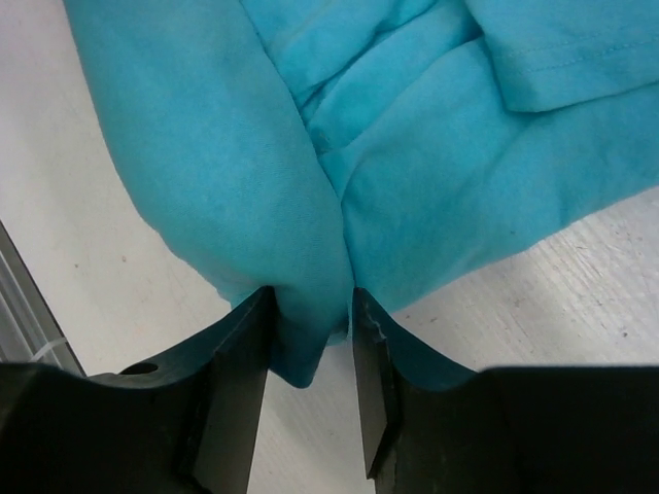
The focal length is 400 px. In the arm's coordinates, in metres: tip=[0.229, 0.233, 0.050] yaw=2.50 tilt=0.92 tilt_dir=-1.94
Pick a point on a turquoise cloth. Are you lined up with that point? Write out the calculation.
Turquoise cloth: at (312, 148)
Spot straight below the gripper: (312, 297)
Gap right in the picture ≈ -0.002 m
Gap up in the picture ≈ 0.056 m
Picture right, in the arm's axes = (cos(yaw), sin(yaw)) = (cos(2.50), sin(2.50)) = (-0.801, 0.598)
Picture up, in the arm's axes = (-sin(yaw), cos(yaw)) = (-0.598, -0.801)
Move = gap right * picture right + gap up * picture up = -0.002 * (-0.801, 0.598) + 0.056 * (-0.598, -0.801) = (-0.032, -0.046) m
Goal = tip + move = (0.229, 0.233) + (-0.032, -0.046) = (0.197, 0.187) m
Length of the move = sqrt((-0.032)^2 + (-0.046)^2) = 0.056 m
Lined up (within 0.02 m)? 0.056 >= 0.02, so no
